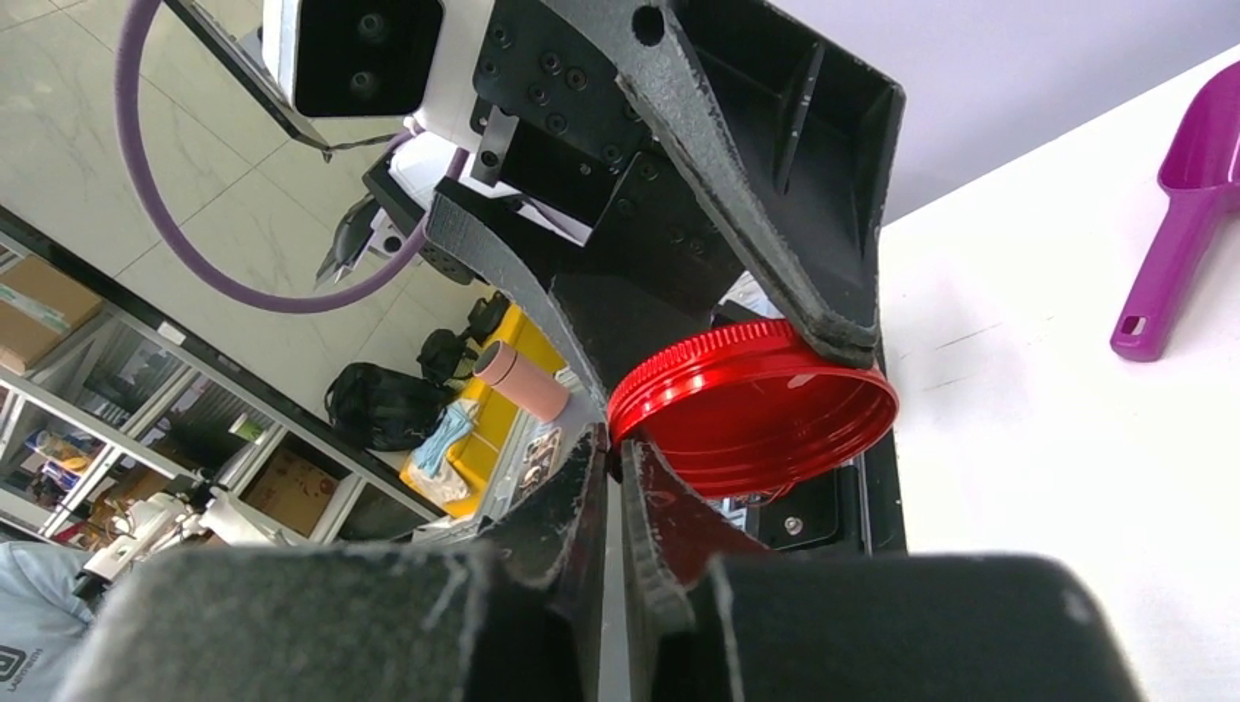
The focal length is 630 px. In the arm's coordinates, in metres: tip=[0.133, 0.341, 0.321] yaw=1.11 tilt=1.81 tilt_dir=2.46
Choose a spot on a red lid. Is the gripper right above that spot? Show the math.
Red lid: at (755, 413)
Spot straight below the gripper: below the picture
Error right in the picture ~ 0.026 m
Error up in the picture ~ 0.009 m
Picture right, in the arm's axes = (cos(yaw), sin(yaw)) = (cos(1.11), sin(1.11)) = (0.445, 0.896)
Picture up, in the arm's axes = (-sin(yaw), cos(yaw)) = (-0.896, 0.445)
Move = error right * picture right + error up * picture up = 0.026 * (0.445, 0.896) + 0.009 * (-0.896, 0.445) = (0.004, 0.027) m
New position = tip + move = (0.133, 0.341) + (0.004, 0.027) = (0.137, 0.368) m
Length of the move = sqrt(0.004**2 + 0.027**2) = 0.027 m
Lined up (within 0.02 m)? 0.027 >= 0.02, so no
